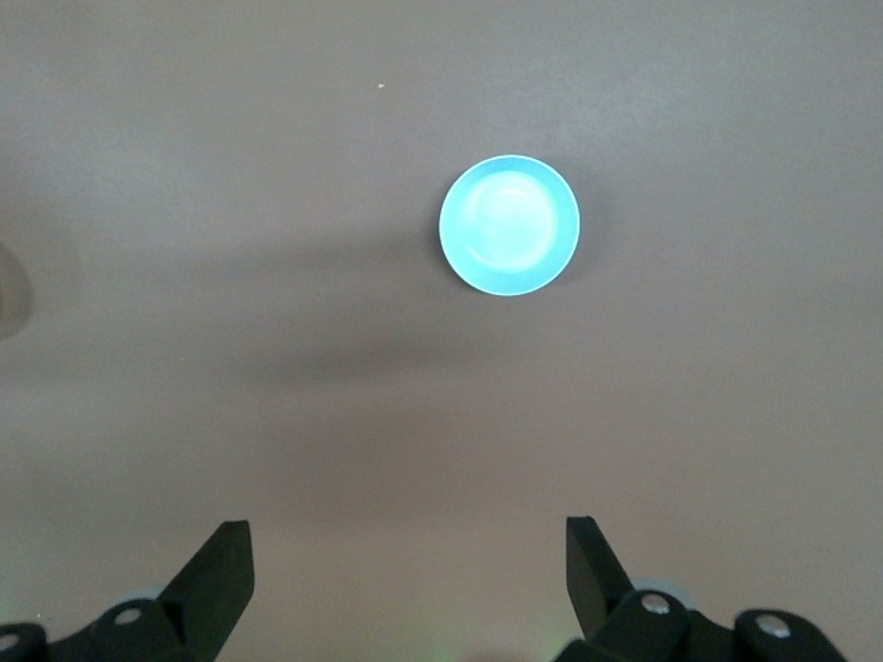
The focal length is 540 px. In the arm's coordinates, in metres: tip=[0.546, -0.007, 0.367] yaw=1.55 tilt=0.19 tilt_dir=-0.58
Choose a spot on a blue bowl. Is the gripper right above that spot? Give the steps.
Blue bowl: at (511, 213)
Where the gripper would land: (470, 287)
Error right in the picture ≈ 0.038 m
Error up in the picture ≈ 0.073 m
Picture right, in the arm's axes = (cos(yaw), sin(yaw)) = (cos(1.55), sin(1.55)) = (0.021, 1.000)
Picture up, in the arm's axes = (-sin(yaw), cos(yaw)) = (-1.000, 0.021)
Move = error right × picture right + error up × picture up = 0.038 × (0.021, 1.000) + 0.073 × (-1.000, 0.021) = (-0.072, 0.040) m
New position = tip + move = (0.546, -0.007) + (-0.072, 0.040) = (0.474, 0.033) m
Length of the move = √((-0.072)² + 0.040²) = 0.082 m
Lined up (within 0.02 m)? 0.082 ≥ 0.02, so no
